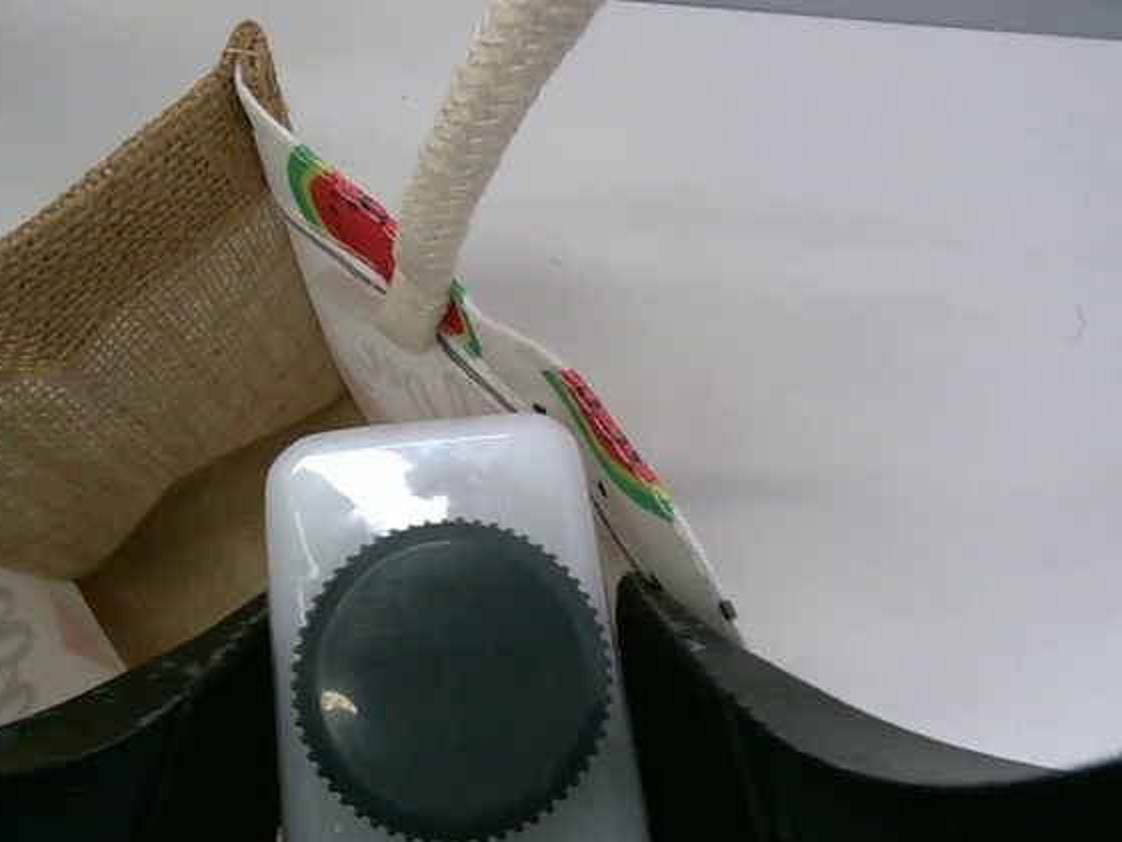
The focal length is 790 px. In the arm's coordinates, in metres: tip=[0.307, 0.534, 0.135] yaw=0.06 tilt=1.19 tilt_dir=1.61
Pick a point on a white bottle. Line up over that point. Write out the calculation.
White bottle: pixel (467, 819)
Where the gripper would land: (462, 592)
Gap right in the image ≈ -0.002 m
Gap up in the image ≈ -0.036 m
Image right, in the arm's axes = (cos(yaw), sin(yaw)) = (cos(0.06), sin(0.06)) = (0.998, 0.060)
Image up, in the arm's axes = (-sin(yaw), cos(yaw)) = (-0.060, 0.998)
Move = gap right × image right + gap up × image up = -0.002 × (0.998, 0.060) + (-0.036) × (-0.060, 0.998) = (0.000, -0.036) m
Goal = tip + move = (0.307, 0.534) + (0.000, -0.036) = (0.307, 0.498) m
Distance to move = √(0.000² + (-0.036)²) = 0.036 m
Already lined up (within 0.02 m)? 0.036 ≥ 0.02, so no
